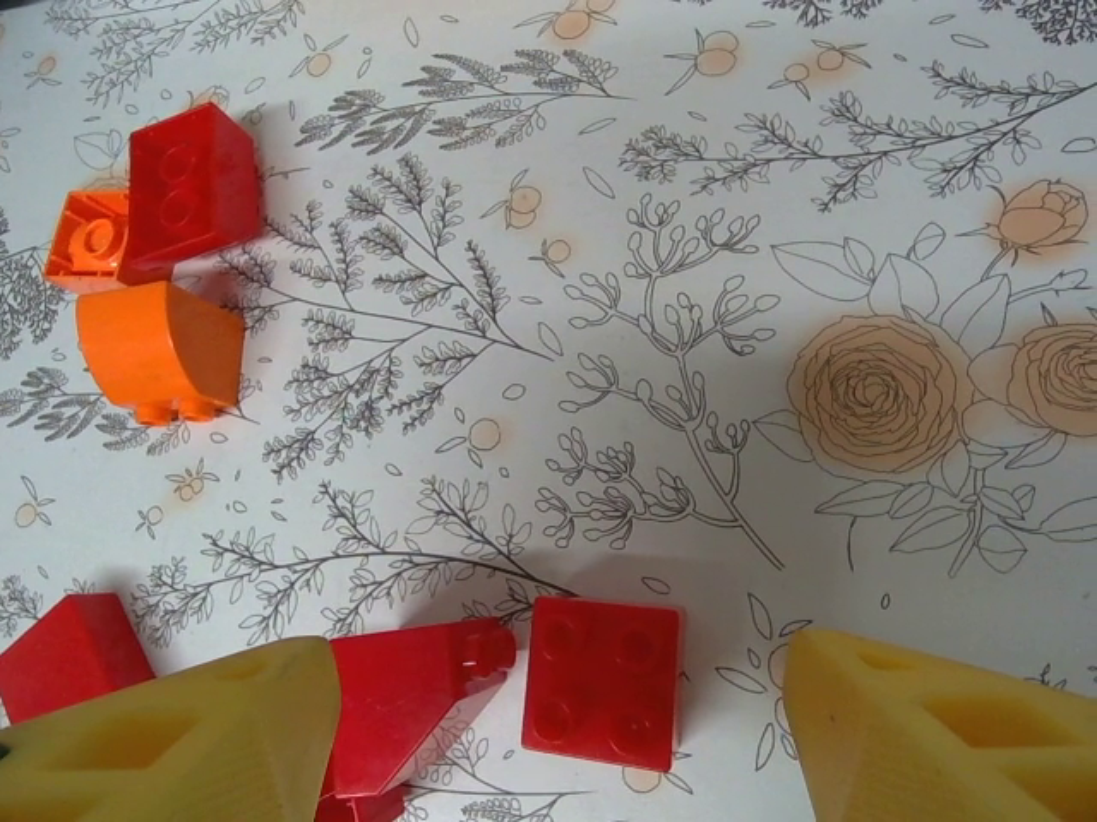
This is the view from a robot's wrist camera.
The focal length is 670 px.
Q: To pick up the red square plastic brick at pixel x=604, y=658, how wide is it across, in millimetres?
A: It measures about 31 mm.
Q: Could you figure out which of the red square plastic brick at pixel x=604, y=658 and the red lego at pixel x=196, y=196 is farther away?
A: The red lego is further away.
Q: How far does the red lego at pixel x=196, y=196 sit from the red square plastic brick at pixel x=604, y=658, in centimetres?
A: Around 17.5 cm.
